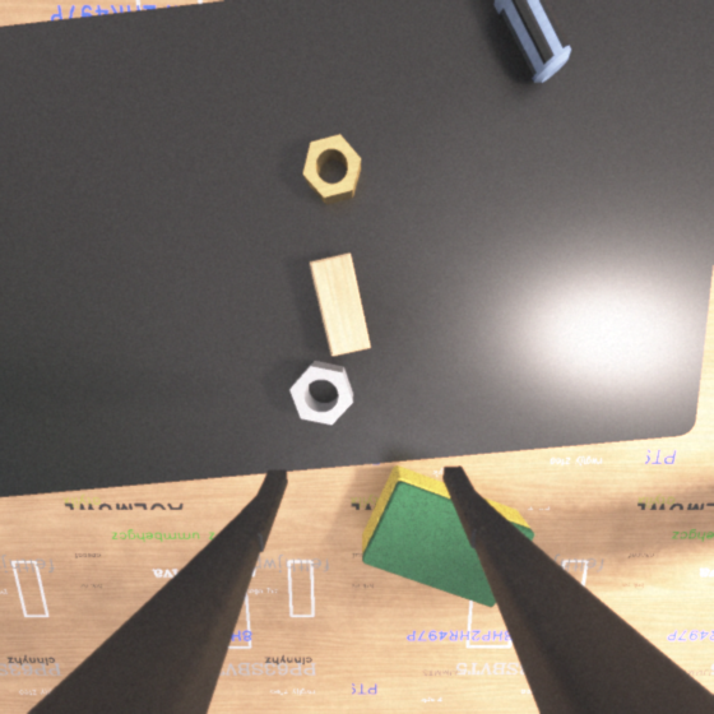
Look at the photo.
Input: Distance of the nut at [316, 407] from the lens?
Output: ~23.1 centimetres
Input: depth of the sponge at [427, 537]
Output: ~23.6 centimetres
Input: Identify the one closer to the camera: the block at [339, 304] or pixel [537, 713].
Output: the block at [339, 304]
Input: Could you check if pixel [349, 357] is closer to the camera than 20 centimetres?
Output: no
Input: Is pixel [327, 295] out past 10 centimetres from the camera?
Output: yes
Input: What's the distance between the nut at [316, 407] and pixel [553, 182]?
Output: ~22.5 centimetres
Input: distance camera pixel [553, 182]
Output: ~21.4 centimetres
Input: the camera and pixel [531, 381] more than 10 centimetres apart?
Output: yes
